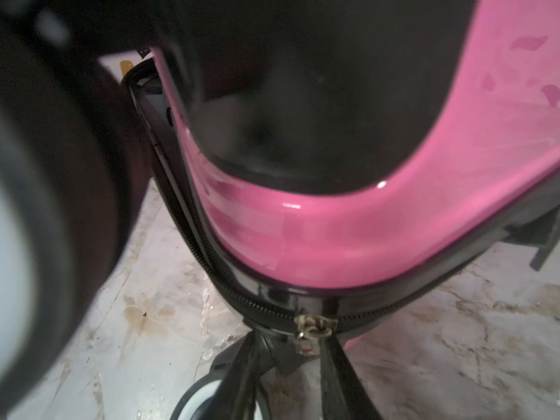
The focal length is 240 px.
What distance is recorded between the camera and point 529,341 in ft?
0.554

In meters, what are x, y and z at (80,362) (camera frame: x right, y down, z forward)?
(-0.166, 0.119, 0.205)

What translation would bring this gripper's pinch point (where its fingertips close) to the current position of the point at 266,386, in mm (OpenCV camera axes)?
(-14, 71, 80)

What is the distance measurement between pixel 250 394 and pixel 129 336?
0.188m

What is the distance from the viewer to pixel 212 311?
0.216 m

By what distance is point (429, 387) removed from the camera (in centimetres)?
16.1

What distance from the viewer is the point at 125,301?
235 millimetres

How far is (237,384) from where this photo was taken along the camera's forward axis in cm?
6.9

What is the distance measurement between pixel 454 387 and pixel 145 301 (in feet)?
0.859

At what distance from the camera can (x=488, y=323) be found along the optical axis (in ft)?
0.589

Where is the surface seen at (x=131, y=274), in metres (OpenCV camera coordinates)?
(-0.153, 0.062, 0.252)

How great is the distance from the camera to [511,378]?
0.158 metres

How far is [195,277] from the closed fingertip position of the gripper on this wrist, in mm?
170

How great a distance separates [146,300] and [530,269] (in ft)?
1.158

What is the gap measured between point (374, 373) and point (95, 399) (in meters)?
0.212

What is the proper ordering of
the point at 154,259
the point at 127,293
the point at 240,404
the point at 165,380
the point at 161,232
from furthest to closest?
the point at 161,232, the point at 154,259, the point at 127,293, the point at 165,380, the point at 240,404

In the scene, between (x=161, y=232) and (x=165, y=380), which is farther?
(x=161, y=232)

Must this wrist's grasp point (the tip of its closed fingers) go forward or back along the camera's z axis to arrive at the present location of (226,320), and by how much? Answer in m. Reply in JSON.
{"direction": "forward", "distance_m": 0.114}

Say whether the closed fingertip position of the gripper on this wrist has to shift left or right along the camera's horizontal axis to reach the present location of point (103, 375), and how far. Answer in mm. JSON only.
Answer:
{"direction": "left", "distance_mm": 146}

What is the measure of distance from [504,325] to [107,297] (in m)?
0.350

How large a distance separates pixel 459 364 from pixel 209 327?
0.196 m

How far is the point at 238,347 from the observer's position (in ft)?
0.561

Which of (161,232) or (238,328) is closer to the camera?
(238,328)

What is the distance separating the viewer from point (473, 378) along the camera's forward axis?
6.31 inches

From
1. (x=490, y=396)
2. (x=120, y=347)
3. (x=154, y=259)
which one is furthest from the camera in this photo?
(x=154, y=259)

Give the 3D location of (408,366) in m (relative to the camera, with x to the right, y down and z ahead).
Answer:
(0.095, 0.108, 0.170)
